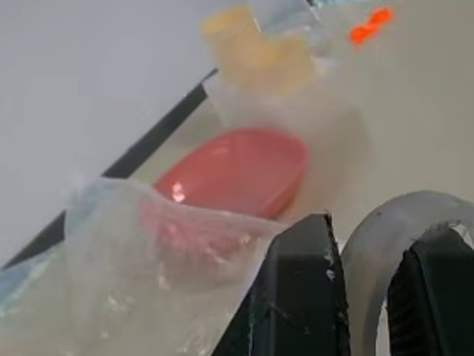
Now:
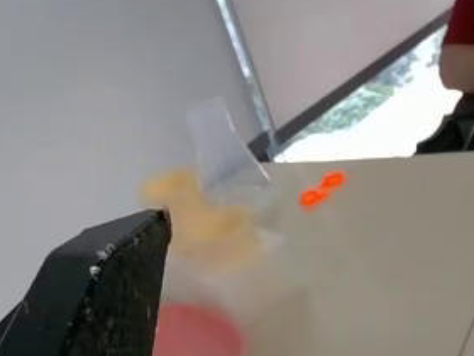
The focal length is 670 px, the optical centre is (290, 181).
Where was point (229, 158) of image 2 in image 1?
[280, 2]
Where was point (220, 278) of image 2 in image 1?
[281, 101]
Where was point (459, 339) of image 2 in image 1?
out of view
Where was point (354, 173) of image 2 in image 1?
[400, 8]
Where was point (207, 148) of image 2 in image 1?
out of view
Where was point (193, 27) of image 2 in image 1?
out of view
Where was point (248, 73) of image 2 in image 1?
out of view
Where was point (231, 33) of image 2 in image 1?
out of view
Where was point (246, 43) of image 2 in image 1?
out of view
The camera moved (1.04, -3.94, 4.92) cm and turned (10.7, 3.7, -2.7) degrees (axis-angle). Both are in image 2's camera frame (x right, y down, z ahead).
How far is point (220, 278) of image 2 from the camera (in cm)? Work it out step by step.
Match in image 1: (281, 101)
Lens distortion: small
Without the rotation = (281, 101) rotated by (-10.7, -3.7, 2.7) degrees = (238, 225)
Shift in y = 225 - 278 = -53 px
Pixels from centre = 225 - 181 = 44 px
Depth = (focal length * move down - pixels from centre * move ahead) / shift = (670 * (-3.94) - 44 * 4.92) / (-53) = (-2639.8 - 216.48) / (-53) = -2856.28 / (-53) = 53.9 cm
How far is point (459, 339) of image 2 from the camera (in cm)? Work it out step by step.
Match in image 1: out of view, so can't triangulate
Depth ~ 46.6 cm
